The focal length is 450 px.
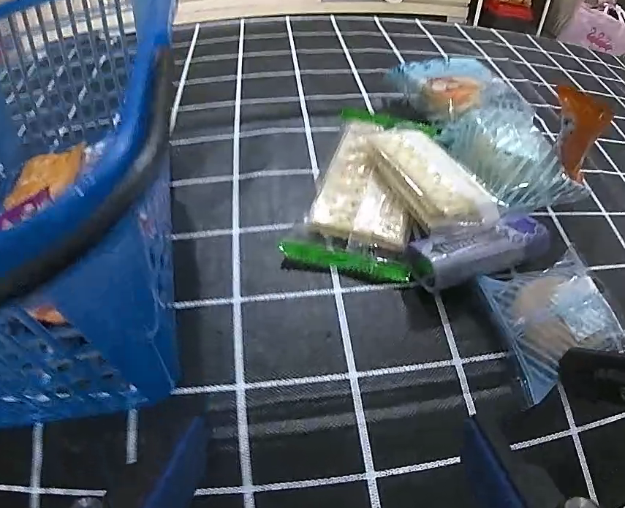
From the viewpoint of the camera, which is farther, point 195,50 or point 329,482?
point 195,50

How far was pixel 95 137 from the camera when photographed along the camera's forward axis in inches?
12.28

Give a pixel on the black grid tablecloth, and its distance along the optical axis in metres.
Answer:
(324, 504), 0.155 metres

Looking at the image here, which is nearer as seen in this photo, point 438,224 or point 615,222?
point 438,224

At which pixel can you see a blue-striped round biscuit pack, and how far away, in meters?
(551,321), 0.188 meters

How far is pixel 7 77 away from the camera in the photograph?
254mm

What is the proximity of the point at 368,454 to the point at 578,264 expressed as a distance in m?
0.170

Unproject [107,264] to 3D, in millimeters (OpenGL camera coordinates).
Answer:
(-54, -2, -110)

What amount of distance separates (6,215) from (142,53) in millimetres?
179

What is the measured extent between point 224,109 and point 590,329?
0.945 ft

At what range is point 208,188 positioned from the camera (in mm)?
270

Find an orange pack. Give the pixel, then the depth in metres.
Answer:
[580,131], 0.222 metres

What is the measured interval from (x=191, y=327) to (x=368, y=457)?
0.333 ft

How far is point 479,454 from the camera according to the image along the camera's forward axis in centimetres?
9.2

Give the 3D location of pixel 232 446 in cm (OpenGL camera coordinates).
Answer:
(-3.4, -7.9, -17.0)

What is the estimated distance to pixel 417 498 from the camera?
0.511 feet

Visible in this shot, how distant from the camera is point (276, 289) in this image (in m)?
0.222

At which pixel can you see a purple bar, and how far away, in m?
(478, 248), 0.211 m

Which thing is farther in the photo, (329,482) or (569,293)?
(569,293)

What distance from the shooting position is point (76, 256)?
8.2 centimetres

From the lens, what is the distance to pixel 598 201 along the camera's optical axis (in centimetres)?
27.7
